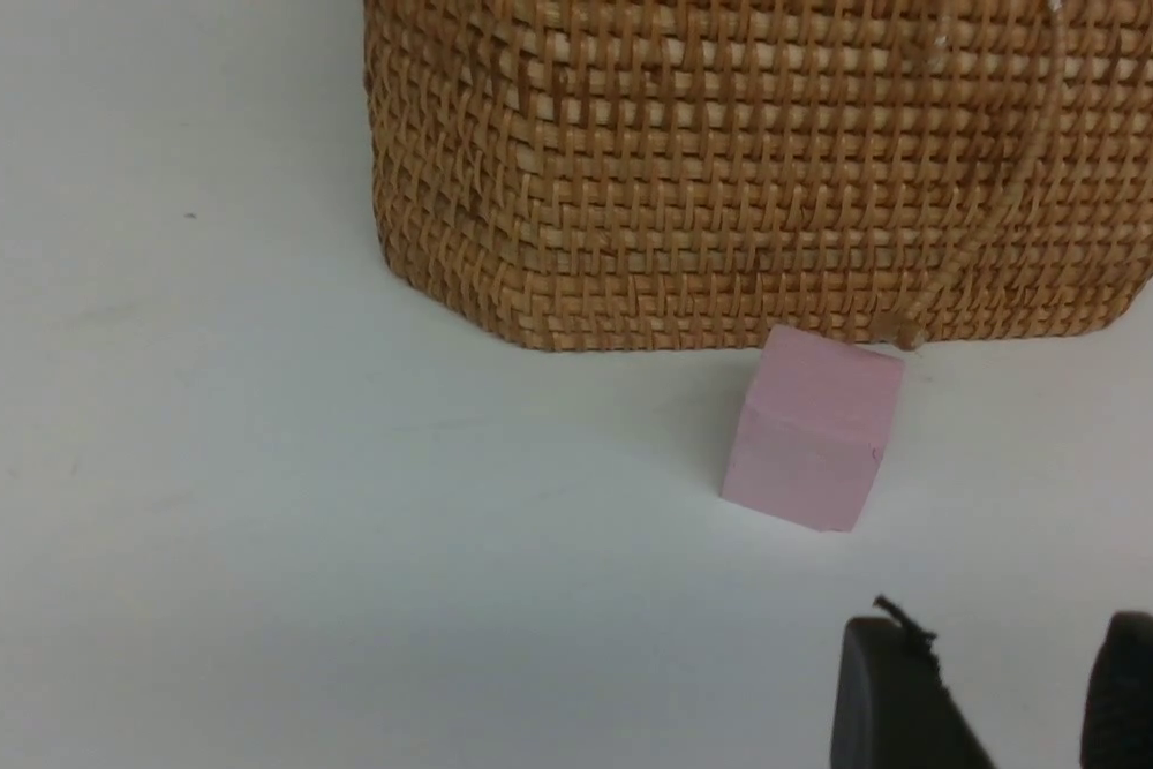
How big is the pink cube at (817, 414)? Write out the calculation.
Real size ≈ 4.6 cm
Edges: (787, 518), (839, 343)
Apparent size = √((839 - 787)² + (518 - 343)²) = 183 px
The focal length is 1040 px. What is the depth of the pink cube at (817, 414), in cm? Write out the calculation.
Depth = focal length · real size / apparent size = 1040 · 4.6 / 183 = 26.1 cm
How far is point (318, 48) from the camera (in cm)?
41.6
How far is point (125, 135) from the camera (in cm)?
36.2
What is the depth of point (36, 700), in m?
0.215
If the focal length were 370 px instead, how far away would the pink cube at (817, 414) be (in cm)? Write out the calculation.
Depth = focal length · real size / apparent size = 370 · 4.6 / 183 = 9.3 cm
